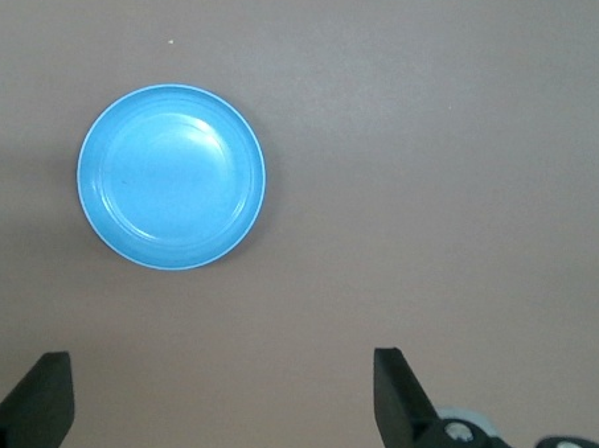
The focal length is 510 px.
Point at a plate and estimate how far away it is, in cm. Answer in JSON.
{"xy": [169, 163], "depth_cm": 55.2}
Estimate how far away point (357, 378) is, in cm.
59.0
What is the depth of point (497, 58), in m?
0.564
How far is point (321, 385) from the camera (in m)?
0.589
